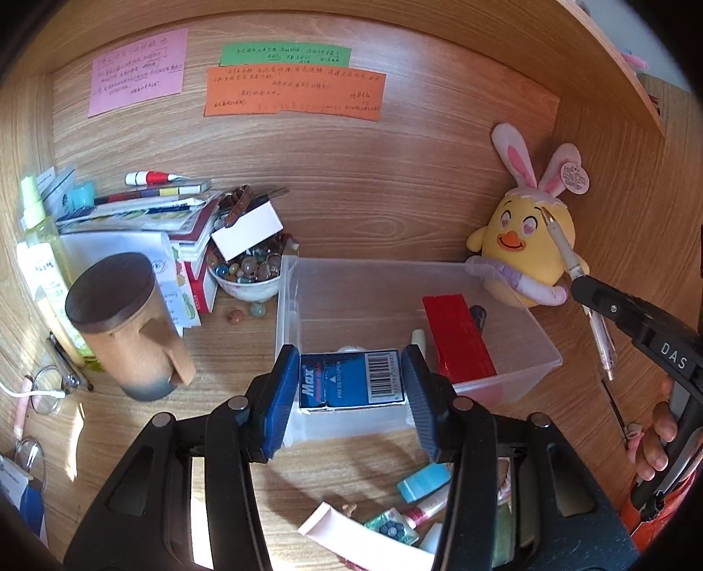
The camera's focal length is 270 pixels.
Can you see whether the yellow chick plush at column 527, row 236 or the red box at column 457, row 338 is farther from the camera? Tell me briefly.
The yellow chick plush.

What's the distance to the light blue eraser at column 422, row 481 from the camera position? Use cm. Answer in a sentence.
Its depth is about 15 centimeters.

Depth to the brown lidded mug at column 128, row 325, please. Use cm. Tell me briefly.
About 14 centimeters.

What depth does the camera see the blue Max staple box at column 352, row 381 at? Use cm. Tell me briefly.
Depth: 10 centimeters.

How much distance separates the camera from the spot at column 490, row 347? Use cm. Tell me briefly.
Approximately 30 centimeters.

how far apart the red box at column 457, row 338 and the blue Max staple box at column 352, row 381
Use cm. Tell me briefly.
Estimated: 19 centimeters.

